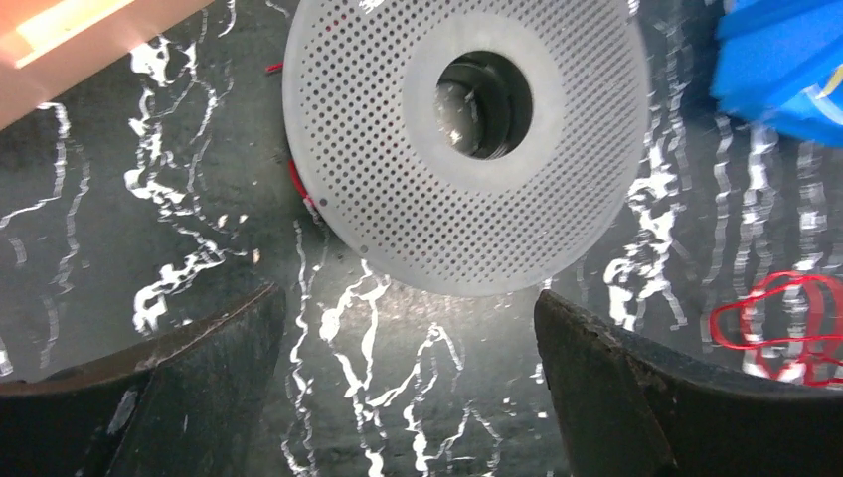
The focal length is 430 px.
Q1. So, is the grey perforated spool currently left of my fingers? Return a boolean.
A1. false

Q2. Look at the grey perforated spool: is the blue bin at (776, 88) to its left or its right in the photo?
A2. right

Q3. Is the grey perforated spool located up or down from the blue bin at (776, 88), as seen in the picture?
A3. down

